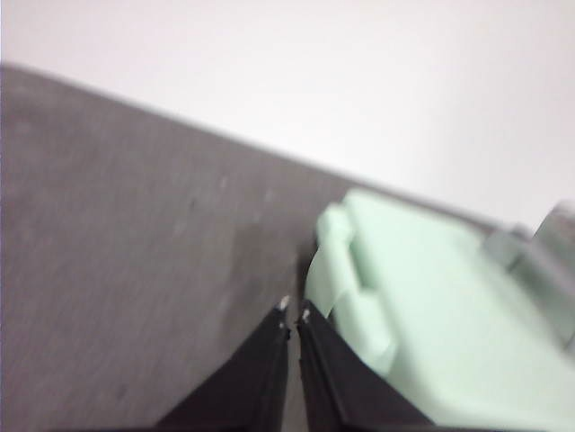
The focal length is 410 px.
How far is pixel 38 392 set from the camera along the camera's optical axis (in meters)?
0.224

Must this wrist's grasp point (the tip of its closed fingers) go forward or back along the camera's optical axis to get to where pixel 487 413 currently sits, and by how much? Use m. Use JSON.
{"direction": "forward", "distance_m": 0.090}

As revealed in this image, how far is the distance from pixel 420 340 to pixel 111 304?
0.213 meters

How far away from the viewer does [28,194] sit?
37.1 centimetres

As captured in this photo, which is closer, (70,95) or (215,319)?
(215,319)

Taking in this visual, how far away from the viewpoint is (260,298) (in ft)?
1.190

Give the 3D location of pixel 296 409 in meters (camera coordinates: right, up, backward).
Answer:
(0.001, -0.131, -0.277)

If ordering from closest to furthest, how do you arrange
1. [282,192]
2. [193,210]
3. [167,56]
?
[193,210], [282,192], [167,56]

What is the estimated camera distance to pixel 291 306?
36.9cm

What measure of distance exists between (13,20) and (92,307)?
553 mm

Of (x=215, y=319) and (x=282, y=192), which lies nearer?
(x=215, y=319)

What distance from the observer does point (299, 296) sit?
1.266ft

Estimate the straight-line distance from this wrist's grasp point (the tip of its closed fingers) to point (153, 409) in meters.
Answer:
0.166

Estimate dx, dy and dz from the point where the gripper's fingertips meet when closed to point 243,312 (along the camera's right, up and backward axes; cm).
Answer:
(-4.3, -5.0, -21.6)

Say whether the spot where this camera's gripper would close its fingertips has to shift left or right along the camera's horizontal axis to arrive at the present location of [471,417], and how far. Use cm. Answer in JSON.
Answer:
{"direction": "right", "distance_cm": 9.0}

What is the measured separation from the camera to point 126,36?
62.9 cm

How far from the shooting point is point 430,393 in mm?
214

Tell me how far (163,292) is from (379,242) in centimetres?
18.0

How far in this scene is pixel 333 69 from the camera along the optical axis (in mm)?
673

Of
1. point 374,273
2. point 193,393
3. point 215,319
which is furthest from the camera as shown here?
point 215,319

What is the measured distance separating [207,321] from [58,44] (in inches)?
21.64

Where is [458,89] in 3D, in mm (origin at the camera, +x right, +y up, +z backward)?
(282, 217, -703)

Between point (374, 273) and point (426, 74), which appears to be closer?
point (374, 273)

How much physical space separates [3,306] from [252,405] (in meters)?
0.263

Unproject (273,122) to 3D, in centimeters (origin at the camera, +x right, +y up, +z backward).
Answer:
(-3.6, 16.3, -70.8)

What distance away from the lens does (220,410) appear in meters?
0.070

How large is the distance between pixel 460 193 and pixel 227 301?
60.5 cm
